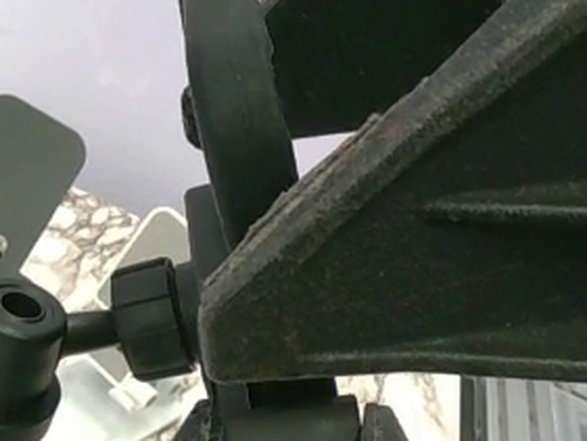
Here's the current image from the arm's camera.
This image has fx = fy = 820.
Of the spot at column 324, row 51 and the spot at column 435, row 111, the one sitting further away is the spot at column 324, row 51.
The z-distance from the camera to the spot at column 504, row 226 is 10 centimetres.
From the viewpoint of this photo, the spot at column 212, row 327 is 11 centimetres away.
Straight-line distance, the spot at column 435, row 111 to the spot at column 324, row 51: 9 centimetres.
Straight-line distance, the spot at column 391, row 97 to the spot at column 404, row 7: 2 centimetres.
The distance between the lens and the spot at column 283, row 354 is 11 centimetres.
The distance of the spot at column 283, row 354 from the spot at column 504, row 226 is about 3 centimetres.
